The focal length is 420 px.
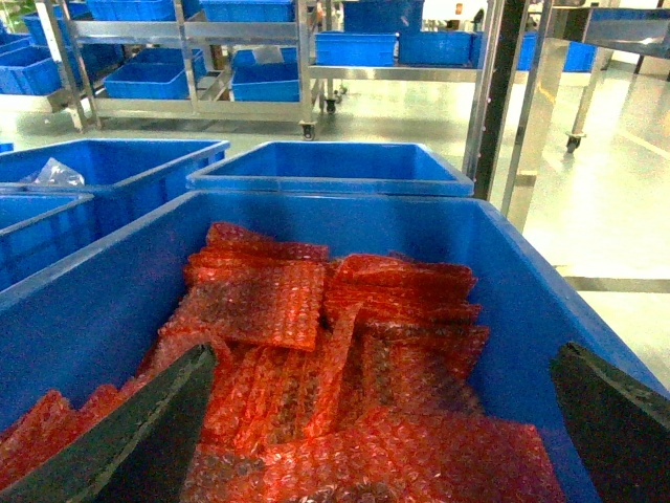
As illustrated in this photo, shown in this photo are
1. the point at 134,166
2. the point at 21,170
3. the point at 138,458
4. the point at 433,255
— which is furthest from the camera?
the point at 134,166

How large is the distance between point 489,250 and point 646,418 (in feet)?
1.122

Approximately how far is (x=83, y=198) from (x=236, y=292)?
0.761ft

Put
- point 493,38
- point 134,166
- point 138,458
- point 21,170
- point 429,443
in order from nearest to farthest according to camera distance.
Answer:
1. point 138,458
2. point 429,443
3. point 493,38
4. point 21,170
5. point 134,166

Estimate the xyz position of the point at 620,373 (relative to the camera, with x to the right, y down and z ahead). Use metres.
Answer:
(0.059, 0.024, 0.088)

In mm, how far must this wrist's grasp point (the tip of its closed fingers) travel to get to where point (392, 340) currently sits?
292

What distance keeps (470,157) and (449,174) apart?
21.0 centimetres

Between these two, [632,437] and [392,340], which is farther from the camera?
[392,340]

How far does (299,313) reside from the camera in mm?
362

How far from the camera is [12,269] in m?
0.371

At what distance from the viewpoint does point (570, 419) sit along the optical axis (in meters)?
0.094

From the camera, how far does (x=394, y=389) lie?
0.319m

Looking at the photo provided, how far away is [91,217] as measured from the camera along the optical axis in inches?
18.84

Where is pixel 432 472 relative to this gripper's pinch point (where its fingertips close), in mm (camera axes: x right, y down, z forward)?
(37, 84, 109)

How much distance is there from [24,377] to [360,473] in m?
0.202

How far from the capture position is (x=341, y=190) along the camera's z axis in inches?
19.61

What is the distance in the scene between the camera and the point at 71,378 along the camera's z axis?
0.281 meters

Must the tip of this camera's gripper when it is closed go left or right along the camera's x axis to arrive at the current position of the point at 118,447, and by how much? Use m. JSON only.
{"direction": "left", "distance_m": 0.044}

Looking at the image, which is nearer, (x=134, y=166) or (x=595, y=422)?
(x=595, y=422)

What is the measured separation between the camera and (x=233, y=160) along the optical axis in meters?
0.658

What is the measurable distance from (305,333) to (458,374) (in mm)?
160

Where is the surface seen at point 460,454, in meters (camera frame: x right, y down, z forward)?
(0.062, 0.103, 0.221)

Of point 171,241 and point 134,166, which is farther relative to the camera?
point 134,166

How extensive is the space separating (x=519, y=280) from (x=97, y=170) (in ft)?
3.178

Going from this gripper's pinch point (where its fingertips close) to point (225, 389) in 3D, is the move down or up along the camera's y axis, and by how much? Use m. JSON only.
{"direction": "down", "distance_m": 0.065}

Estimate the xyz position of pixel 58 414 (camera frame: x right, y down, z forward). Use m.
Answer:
(-0.166, 0.091, 0.244)

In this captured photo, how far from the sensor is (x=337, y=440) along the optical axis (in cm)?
23.8
